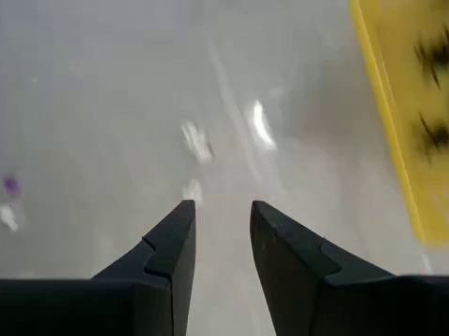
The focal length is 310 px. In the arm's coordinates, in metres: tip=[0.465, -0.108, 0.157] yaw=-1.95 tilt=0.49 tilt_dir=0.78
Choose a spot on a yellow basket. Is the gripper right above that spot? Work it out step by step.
Yellow basket: at (446, 122)
Going straight down, the gripper lands at: (297, 162)
Error right in the picture ≈ 0.092 m
Error up in the picture ≈ 0.033 m
Picture right, in the arm's axes = (cos(yaw), sin(yaw)) = (cos(-1.95), sin(-1.95)) = (-0.370, -0.929)
Picture up, in the arm's axes = (-sin(yaw), cos(yaw)) = (0.929, -0.370)
Move = error right * picture right + error up * picture up = 0.092 * (-0.370, -0.929) + 0.033 * (0.929, -0.370) = (-0.003, -0.098) m
New position = tip + move = (0.465, -0.108) + (-0.003, -0.098) = (0.462, -0.206) m
Distance to move = sqrt((-0.003)^2 + (-0.098)^2) = 0.098 m
Lined up (within 0.02 m)? 0.098 >= 0.02, so no
